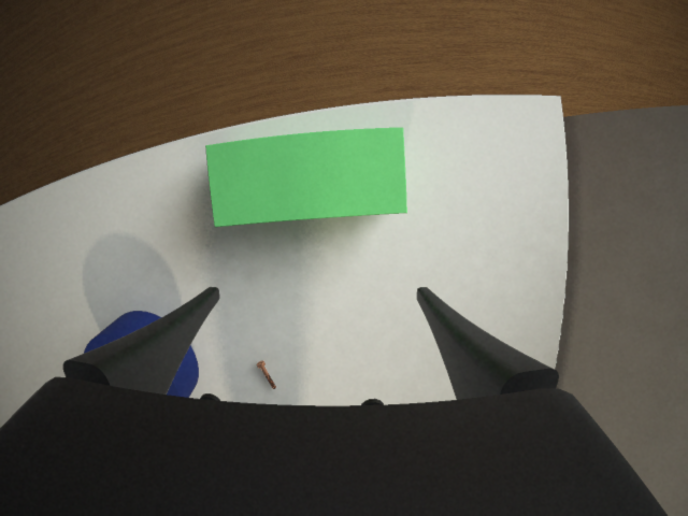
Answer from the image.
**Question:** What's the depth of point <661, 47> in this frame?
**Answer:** roughly 859 millimeters

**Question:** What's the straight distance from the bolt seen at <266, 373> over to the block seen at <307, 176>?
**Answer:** roughly 178 millimeters

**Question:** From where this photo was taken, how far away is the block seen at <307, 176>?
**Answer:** roughly 196 millimeters

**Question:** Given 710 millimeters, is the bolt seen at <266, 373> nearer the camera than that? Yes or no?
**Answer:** yes

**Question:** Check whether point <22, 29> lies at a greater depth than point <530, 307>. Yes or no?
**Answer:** yes

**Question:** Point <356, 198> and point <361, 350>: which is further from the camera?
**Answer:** point <361, 350>

